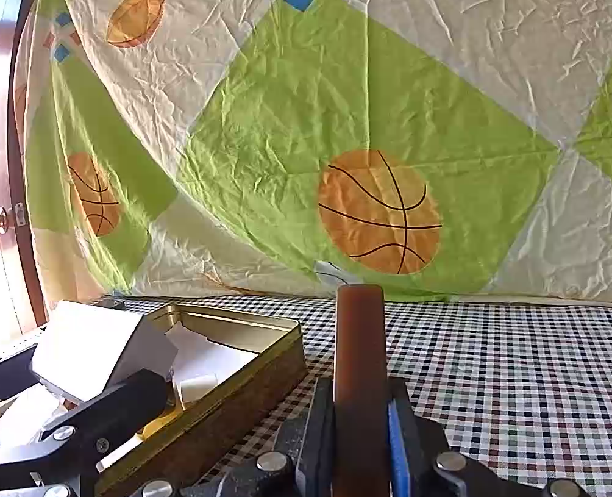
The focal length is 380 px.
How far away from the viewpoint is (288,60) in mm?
447

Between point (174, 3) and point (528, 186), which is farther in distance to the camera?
point (174, 3)

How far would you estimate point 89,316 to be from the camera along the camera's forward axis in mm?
140

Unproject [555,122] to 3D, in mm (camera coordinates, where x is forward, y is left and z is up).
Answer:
(355, -287, 161)

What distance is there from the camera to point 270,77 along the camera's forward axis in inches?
18.07

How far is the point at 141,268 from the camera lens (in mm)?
609

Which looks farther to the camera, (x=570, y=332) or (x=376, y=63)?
(x=376, y=63)

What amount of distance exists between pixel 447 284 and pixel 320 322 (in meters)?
0.17

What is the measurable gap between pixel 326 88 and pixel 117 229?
42.7cm

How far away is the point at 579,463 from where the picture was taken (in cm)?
16.4

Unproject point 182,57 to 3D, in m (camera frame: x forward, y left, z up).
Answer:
(0.494, 0.193, 0.291)

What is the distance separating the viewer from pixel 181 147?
52.7cm

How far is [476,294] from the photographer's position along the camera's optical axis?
43.8 cm

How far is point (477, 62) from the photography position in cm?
37.5

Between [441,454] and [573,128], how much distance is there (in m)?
0.44

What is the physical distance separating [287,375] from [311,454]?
0.24 meters

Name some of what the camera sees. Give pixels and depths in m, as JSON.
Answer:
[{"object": "brown brush", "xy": [359, 421], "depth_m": 0.094}]

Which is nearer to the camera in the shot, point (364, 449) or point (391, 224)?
point (364, 449)
